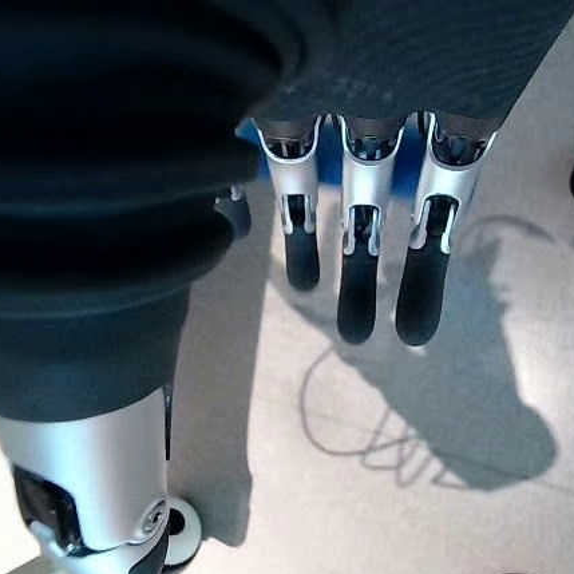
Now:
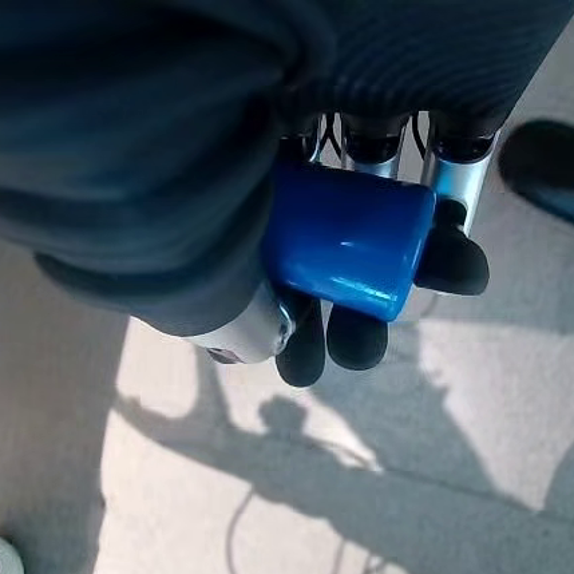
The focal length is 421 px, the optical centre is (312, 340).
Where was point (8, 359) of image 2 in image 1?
[180, 373]
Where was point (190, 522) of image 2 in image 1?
[313, 497]
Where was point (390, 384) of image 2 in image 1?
[472, 391]
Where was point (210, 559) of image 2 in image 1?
[330, 526]
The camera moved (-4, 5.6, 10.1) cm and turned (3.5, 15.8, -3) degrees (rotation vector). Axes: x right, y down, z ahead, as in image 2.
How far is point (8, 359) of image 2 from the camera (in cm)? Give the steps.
Same point in image 1: (180, 373)
Lens distortion: small
Corrected for the turn = (180, 373) rotated by (-3.5, -15.8, 3) degrees = (32, 394)
Shift in y = 394 - 359 = 35 px
Pixels from centre = 394 - 340 = 54 px
Depth = (focal length · move down - pixels from centre · move ahead) / shift = (421 · 5.6 - 54 · 10.1) / 35 = (2357.6 - 545.4) / 35 = 1812.2 / 35 = 51.8 cm
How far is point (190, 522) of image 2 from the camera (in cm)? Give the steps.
Same point in image 1: (313, 497)
Lens distortion: small
Corrected for the turn = (313, 497) rotated by (-3.5, -15.8, 3) degrees = (183, 531)
Shift in y = 531 - 522 = 9 px, too small to triangulate
Depth ≈ 48.7 cm
